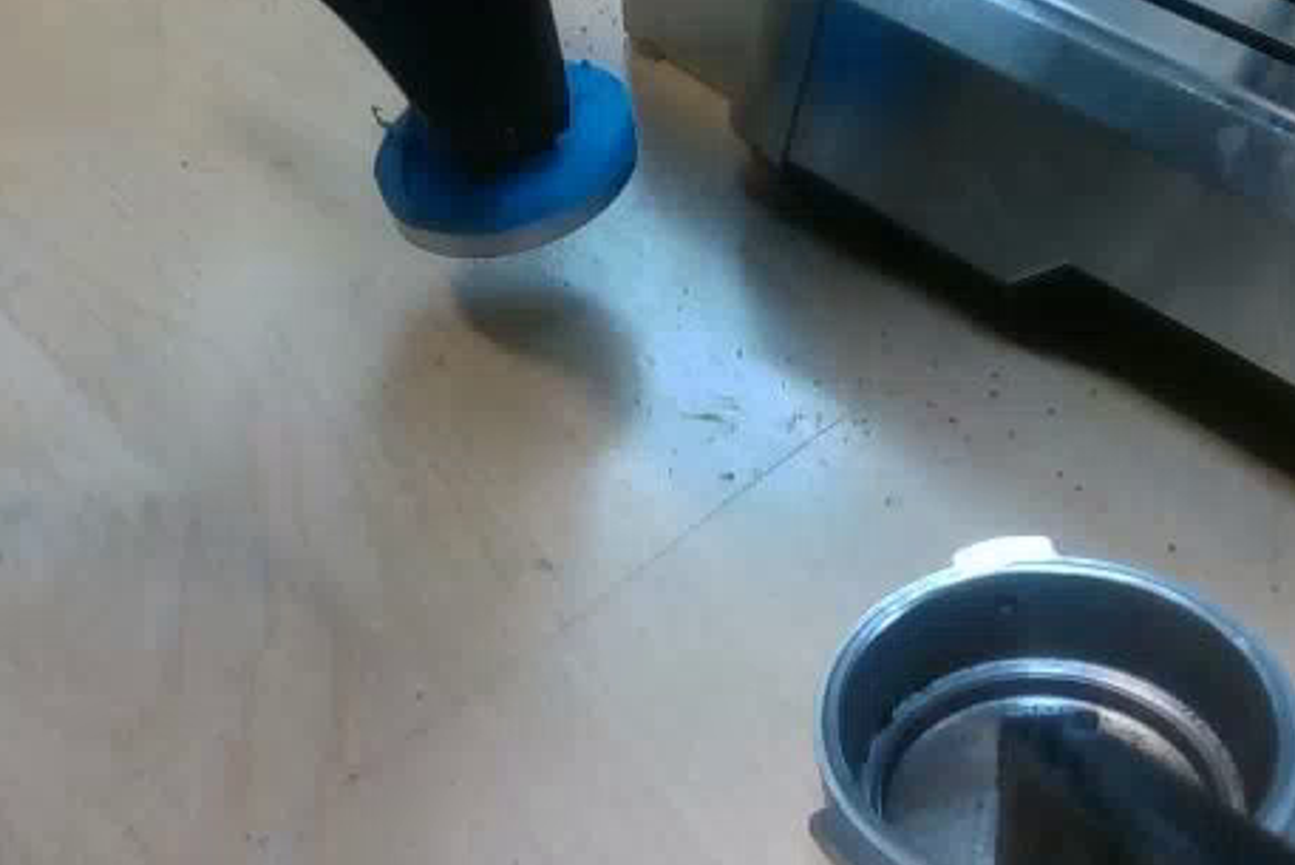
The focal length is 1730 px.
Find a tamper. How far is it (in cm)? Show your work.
Position in the image: (556, 168)
Edge pixels: (385, 204), (635, 130)
Size in the image = √((635 - 385)² + (204 - 130)²) = 261 px
Actual size ≈ 4.9 cm
Depth = focal length × actual size / size in the image = 1730 × 4.9 / 261 = 32.5 cm
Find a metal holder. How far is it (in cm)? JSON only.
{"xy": [854, 738], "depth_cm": 24.0}
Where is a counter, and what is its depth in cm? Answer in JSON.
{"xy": [143, 497], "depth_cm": 33.0}
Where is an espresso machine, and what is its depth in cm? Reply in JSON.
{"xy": [1049, 43], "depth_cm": 30.2}
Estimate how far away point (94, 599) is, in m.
0.313
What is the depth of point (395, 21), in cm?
28.7
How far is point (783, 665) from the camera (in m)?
0.285
